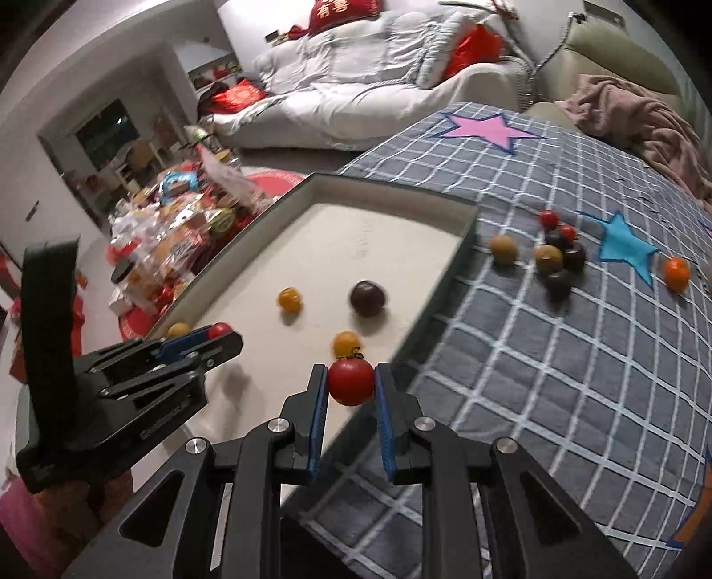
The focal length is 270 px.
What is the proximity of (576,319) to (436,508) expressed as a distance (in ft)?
0.69

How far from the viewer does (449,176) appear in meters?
0.31

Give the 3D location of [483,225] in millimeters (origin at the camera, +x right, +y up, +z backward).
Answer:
(137, 80, -247)

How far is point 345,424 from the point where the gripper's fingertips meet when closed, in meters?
0.03

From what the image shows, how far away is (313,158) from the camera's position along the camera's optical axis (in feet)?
5.42

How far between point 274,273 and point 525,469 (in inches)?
10.33

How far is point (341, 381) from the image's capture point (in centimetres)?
11.0

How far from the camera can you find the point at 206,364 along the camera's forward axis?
154mm

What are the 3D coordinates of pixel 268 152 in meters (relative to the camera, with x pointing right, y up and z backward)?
(-0.688, 1.286, -2.004)

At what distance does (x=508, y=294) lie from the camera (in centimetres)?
19.7

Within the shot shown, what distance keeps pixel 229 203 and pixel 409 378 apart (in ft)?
2.39

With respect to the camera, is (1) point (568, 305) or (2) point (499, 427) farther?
(1) point (568, 305)

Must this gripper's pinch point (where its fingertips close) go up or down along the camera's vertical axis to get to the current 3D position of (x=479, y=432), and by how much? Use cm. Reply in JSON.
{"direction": "down", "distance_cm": 4.5}

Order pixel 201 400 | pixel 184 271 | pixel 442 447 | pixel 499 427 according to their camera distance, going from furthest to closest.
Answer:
1. pixel 184 271
2. pixel 499 427
3. pixel 201 400
4. pixel 442 447

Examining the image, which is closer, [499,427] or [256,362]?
[499,427]

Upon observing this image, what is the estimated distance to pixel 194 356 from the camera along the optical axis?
5.75 inches

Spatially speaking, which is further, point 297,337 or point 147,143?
point 147,143

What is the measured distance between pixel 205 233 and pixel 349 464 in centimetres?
60.2

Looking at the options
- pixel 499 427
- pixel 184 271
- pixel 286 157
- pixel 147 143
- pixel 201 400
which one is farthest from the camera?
pixel 147 143

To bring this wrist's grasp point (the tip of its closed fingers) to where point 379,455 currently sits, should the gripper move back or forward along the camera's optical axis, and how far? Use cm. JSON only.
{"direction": "forward", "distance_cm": 2.5}

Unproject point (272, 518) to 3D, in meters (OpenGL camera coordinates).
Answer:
(-0.016, -0.044, -0.043)

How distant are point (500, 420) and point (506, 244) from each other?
0.14m

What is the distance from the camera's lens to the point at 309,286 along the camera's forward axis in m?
0.25

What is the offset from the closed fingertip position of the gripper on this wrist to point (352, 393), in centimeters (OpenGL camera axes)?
(0.0, 0.0, 2.1)

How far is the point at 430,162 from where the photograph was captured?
1.110 feet

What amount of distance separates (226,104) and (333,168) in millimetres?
1476

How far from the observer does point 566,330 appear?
0.16 meters
